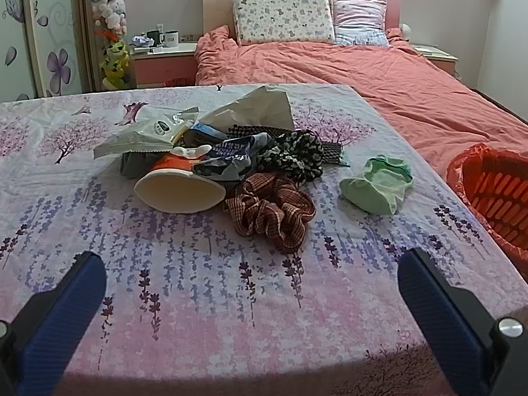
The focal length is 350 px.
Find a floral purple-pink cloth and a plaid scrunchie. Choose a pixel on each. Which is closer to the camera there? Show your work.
Floral purple-pink cloth: at (221, 347), depth ≈ 22.2 cm
Plaid scrunchie: at (266, 205), depth ≈ 32.0 cm
Depths: 22.2 < 32.0
Answer: floral purple-pink cloth
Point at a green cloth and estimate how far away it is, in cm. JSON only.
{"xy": [378, 191], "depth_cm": 34.2}
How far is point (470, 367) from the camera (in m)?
0.061
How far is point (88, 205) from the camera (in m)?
0.354
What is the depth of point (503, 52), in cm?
251.2
